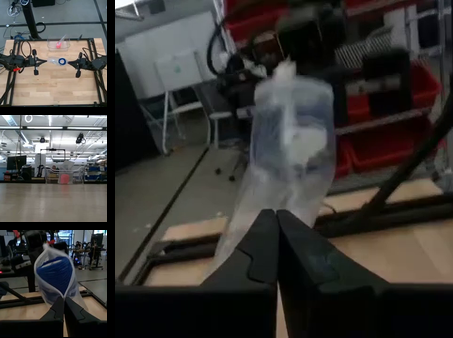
Is the gripper to the left of the bag @ (291, 131) in the image? True or false?
true

How far is the bag @ (291, 131) in front of your fingers, counting only the gripper's forward direction? Report lengths in cm. Roughly is fine.
Around 8 cm forward.

